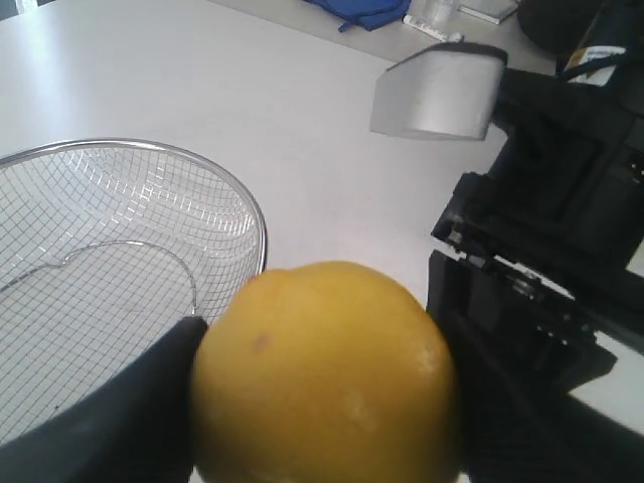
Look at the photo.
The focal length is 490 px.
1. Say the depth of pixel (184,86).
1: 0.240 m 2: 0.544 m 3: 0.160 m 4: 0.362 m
2
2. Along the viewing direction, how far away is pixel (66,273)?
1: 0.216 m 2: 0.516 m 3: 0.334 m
3
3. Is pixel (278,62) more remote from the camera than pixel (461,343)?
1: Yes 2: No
1
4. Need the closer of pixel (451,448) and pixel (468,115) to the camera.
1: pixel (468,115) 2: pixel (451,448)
2
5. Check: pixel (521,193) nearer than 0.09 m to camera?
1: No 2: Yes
1
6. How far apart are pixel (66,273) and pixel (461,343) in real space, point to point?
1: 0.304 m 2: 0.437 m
1
